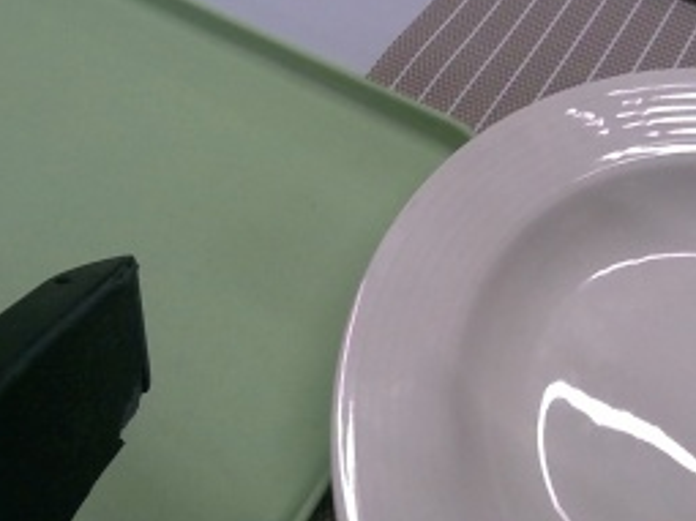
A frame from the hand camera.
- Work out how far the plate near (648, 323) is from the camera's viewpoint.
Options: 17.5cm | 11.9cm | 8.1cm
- 17.5cm
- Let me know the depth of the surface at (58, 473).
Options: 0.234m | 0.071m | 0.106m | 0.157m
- 0.071m
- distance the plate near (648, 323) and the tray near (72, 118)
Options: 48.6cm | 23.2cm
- 23.2cm
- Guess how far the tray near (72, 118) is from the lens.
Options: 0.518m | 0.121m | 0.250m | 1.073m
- 0.250m
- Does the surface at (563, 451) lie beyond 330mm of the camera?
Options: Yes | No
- No
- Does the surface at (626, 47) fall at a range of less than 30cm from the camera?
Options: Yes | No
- Yes
